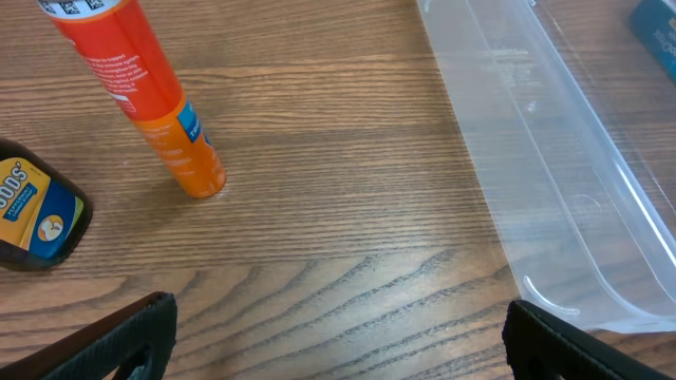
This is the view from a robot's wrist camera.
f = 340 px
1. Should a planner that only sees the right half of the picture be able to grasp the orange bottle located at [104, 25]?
No.
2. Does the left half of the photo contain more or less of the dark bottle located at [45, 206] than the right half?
More.
